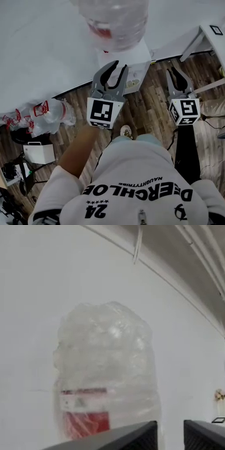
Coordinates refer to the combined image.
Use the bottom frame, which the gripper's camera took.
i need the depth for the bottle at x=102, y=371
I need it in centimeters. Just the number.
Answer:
22.3
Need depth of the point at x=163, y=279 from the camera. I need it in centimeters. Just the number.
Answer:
107.4
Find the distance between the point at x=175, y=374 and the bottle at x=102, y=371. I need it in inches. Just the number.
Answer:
24.4
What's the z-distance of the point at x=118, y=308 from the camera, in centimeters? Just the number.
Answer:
28.5
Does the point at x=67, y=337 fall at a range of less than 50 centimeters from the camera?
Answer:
Yes.
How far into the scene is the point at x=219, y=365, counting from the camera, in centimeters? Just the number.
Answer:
119.0
